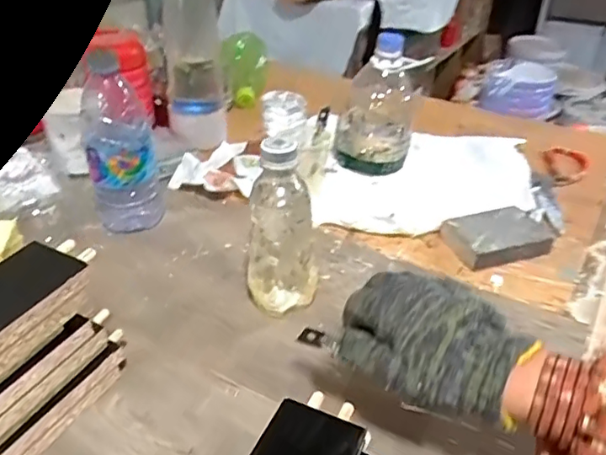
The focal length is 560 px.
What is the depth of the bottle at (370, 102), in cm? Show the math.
Endpoints: (393, 32), (367, 175)
True size ~ 19.0 cm
Size in the image = sqrt((393 - 367)**2 + (175 - 32)**2) = 145 px
Distance = focal length * true size / size in the image = 560 * 19.0 / 145 = 73.4 cm
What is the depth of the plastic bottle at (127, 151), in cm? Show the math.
Endpoints: (101, 49), (134, 232)
True size ~ 19.6 cm
Size in the image = sqrt((134 - 101)**2 + (232 - 49)**2) = 186 px
Distance = focal length * true size / size in the image = 560 * 19.6 / 186 = 59.0 cm
